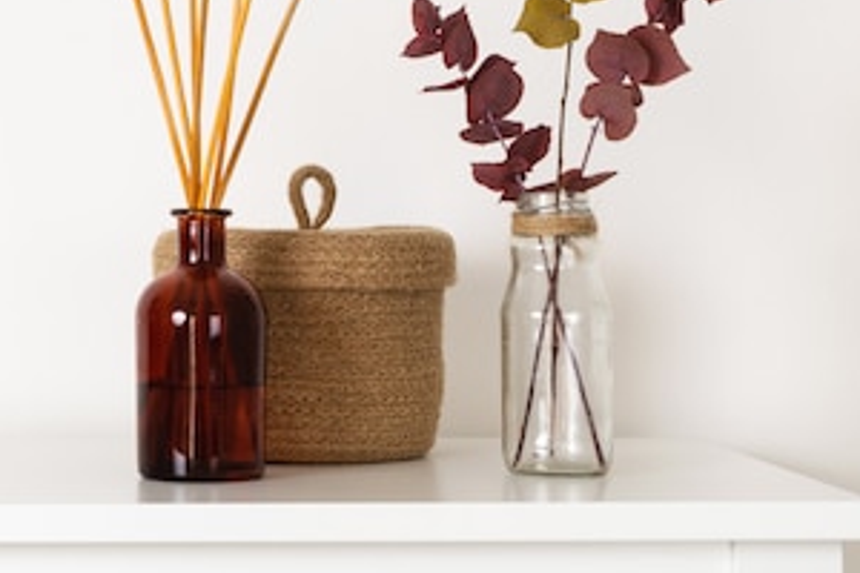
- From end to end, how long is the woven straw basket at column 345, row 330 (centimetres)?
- 16 centimeters
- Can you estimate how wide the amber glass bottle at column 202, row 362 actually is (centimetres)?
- 7 centimeters
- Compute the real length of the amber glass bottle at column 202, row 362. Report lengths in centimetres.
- 14 centimeters
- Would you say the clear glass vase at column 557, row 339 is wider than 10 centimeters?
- no
